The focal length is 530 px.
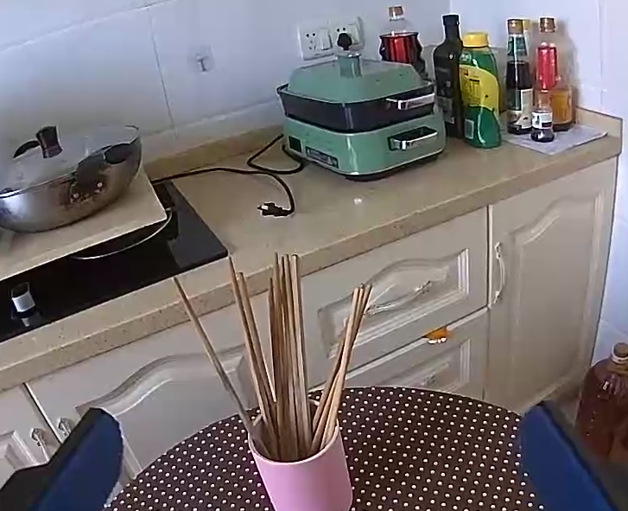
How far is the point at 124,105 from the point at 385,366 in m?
0.787

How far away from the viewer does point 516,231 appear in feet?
3.147

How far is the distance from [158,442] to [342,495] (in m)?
0.435

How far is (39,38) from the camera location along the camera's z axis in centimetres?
96.6

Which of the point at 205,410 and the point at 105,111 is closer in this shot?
the point at 205,410

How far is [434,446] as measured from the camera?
0.531 m

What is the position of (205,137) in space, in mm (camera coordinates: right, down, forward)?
(-257, -278, 1222)

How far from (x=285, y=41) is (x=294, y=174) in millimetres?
381

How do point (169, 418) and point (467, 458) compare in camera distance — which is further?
point (169, 418)

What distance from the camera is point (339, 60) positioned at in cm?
101.0

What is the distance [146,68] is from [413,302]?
29.98 inches

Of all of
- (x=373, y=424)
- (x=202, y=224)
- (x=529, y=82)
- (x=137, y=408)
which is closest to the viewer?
(x=373, y=424)

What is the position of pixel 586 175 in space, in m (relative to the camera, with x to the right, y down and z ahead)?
(0.567, -0.167, 0.998)

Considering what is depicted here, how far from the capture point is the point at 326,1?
47.61 inches

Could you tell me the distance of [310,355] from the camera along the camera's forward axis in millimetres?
855

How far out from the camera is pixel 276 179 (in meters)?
1.030

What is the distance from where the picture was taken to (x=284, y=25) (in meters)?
1.191

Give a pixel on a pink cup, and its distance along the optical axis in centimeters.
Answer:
[303,484], 42.6 centimeters
